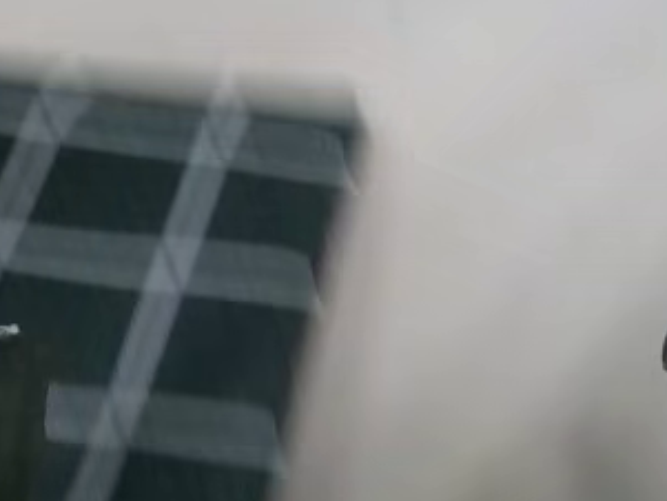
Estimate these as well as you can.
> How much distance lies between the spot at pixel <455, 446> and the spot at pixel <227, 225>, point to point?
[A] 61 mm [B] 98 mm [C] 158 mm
[A]
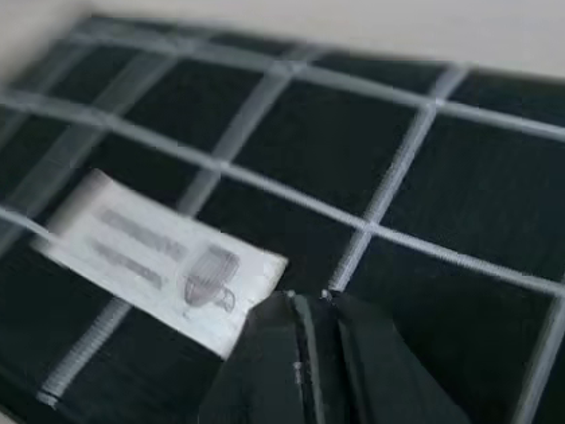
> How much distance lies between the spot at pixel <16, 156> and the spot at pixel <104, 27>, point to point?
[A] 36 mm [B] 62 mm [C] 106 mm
[B]
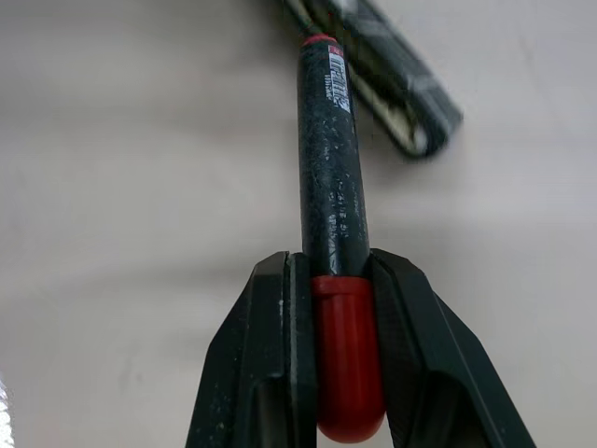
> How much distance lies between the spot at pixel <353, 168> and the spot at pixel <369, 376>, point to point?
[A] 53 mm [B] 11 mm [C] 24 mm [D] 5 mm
[A]
